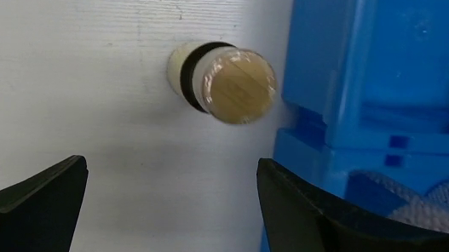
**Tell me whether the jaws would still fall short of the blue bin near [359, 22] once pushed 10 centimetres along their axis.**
nope

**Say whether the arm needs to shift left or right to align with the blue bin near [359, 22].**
right

